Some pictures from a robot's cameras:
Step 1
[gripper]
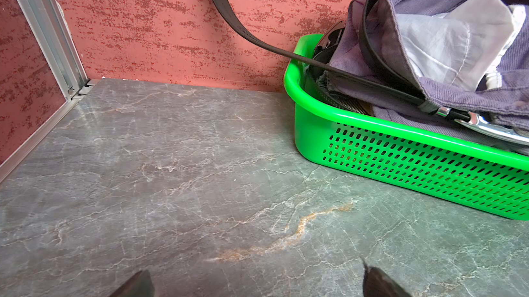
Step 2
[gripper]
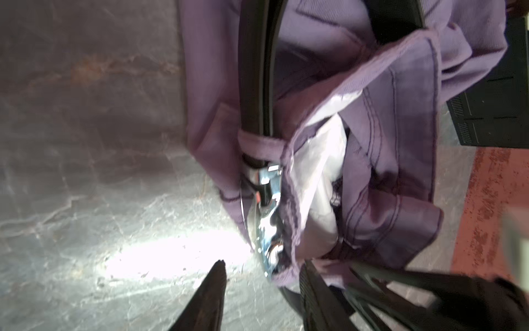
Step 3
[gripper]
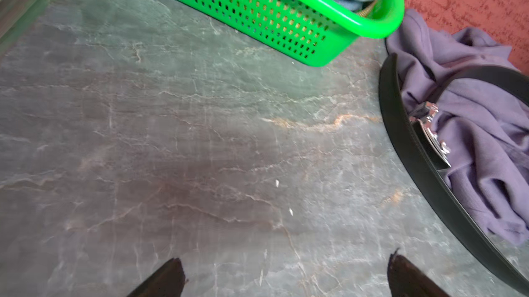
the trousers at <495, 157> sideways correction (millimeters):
right: 258
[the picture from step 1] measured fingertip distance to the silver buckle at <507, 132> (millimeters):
238
